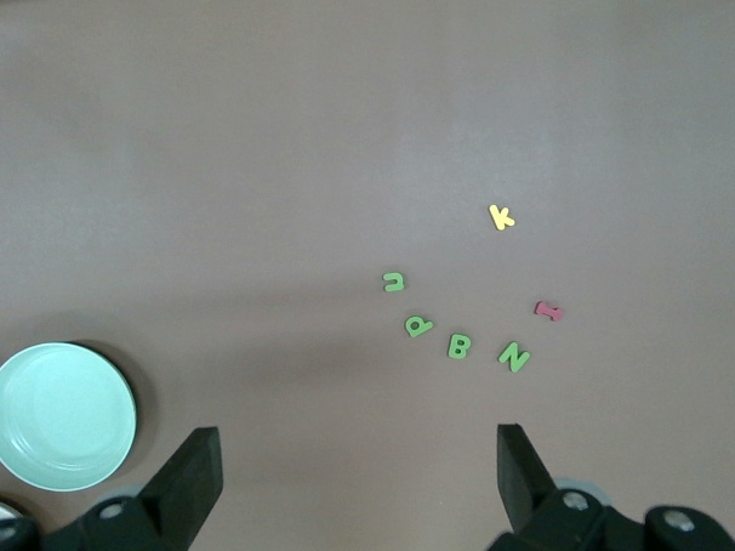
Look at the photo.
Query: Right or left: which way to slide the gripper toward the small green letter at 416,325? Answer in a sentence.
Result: In the photo, the small green letter at 416,325 is found to the right of the gripper.
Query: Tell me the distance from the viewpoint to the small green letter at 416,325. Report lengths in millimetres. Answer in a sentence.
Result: Looking through the camera, the small green letter at 416,325 is about 611 mm away.
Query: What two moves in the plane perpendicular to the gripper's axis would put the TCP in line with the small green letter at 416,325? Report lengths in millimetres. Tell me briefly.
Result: The gripper should go 49 mm right and 75 mm down.
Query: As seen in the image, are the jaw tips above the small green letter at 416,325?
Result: No.
